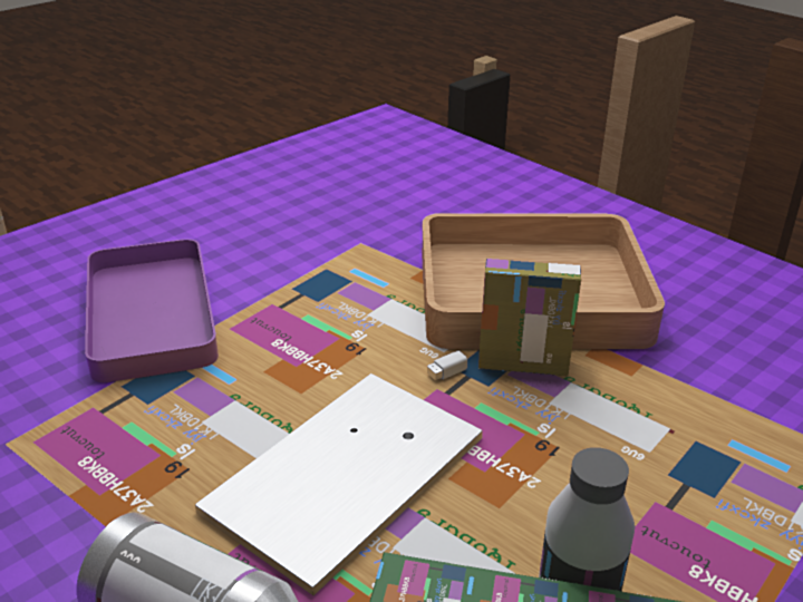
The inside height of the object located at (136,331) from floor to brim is 21mm.
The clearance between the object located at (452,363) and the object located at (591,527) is 226mm.
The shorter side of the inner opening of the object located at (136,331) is 103mm.
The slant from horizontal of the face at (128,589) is 47 deg.
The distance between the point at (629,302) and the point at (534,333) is 149mm.
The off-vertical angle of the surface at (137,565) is 67 deg.
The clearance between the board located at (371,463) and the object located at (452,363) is 32mm.
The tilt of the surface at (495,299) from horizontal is 90 deg.
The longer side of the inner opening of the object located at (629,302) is 195mm.
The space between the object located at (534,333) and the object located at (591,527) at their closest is 226mm.
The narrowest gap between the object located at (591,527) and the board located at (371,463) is 115mm.
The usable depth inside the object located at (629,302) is 33mm.
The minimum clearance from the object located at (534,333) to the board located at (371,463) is 71mm.
